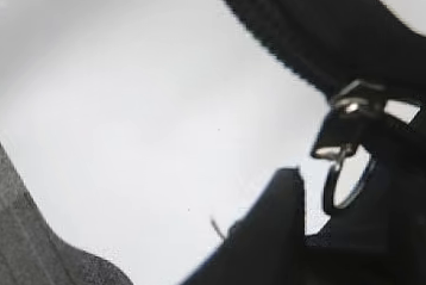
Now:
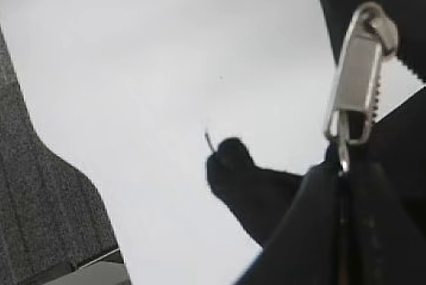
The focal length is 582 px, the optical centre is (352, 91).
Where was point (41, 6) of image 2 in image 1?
[26, 108]
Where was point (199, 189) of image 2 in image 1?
hidden
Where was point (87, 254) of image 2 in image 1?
out of view
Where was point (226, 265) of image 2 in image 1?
out of view
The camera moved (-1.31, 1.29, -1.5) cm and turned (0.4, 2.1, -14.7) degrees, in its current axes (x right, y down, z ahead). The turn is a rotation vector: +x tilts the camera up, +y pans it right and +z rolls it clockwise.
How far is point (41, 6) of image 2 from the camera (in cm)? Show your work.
Same point in image 1: (26, 108)
Lens distortion: small
Corrected for the turn = (26, 108) rotated by (-0.4, -2.1, 14.7) degrees = (4, 25)
Shift in x = 4 - 41 = -37 px
Pixels from centre = 4 - 352 = -348 px
Depth = (focal length * move right - pixels from centre * move ahead) / shift = (582 * (-1.31) - (-348) * (-1.5)) / (-37) = (-762.42 - 522) / (-37) = -1284.42 / (-37) = 34.7 cm
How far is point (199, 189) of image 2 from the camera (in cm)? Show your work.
Same point in image 1: hidden, so can't triangulate
Depth by eye ≈ 31.4 cm
